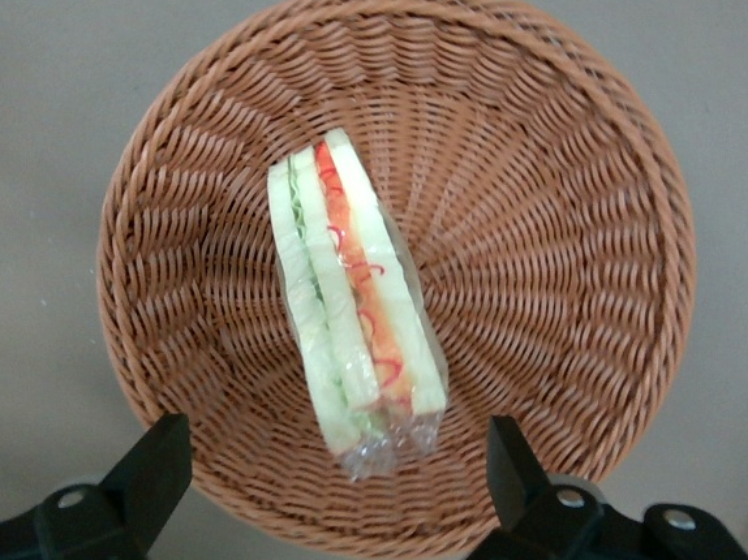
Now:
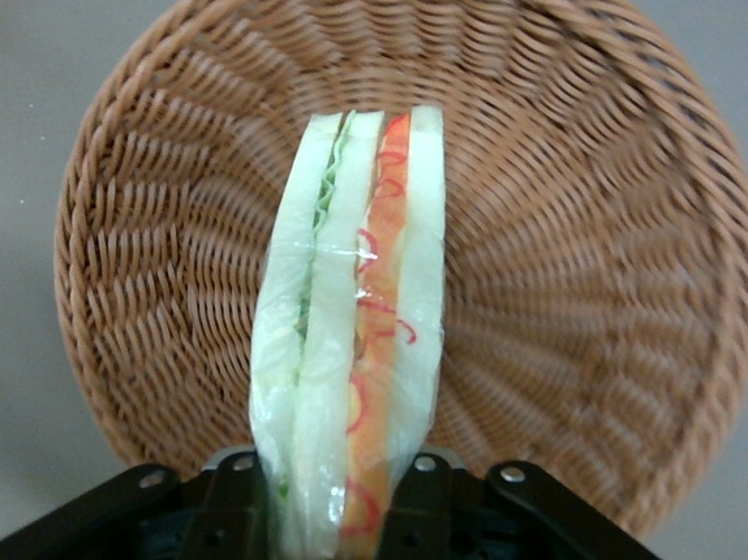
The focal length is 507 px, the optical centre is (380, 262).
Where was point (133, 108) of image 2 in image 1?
[144, 188]
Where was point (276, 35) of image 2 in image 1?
[248, 95]
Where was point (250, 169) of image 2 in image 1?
[250, 214]
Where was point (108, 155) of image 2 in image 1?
[131, 234]
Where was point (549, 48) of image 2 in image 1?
[470, 50]
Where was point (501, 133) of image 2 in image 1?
[449, 126]
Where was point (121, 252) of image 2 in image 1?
[159, 315]
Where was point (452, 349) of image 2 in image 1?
[461, 314]
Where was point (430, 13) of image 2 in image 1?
[369, 46]
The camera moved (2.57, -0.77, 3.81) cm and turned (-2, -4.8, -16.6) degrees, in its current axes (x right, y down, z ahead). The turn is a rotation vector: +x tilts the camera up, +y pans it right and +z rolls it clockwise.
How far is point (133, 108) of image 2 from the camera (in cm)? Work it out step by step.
Match in image 1: (144, 188)
Lens distortion: small
Without the rotation = (144, 188) rotated by (2, 4.8, 16.6) degrees = (224, 116)
Parallax in x = 224 - 133 = 91 px
Pixels from centre = 224 - 380 = -156 px
Depth = (focal length · move right - pixels from centre · move ahead) / parallax = (507 · 2.57 - (-156) · 3.81) / 91 = (1302.99 - (-594.36)) / 91 = 1897.35 / 91 = 20.8 cm
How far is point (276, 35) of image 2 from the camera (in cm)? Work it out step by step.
Match in image 1: (248, 95)
Lens distortion: small
Without the rotation = (248, 95) rotated by (2, 4.8, 16.6) degrees = (346, 53)
Parallax in x = 346 - 276 = 70 px
Pixels from centre = 346 - 380 = -34 px
Depth = (focal length · move right - pixels from centre · move ahead) / parallax = (507 · 2.57 - (-34) · 3.81) / 70 = (1302.99 - (-129.54)) / 70 = 1432.53 / 70 = 20.5 cm
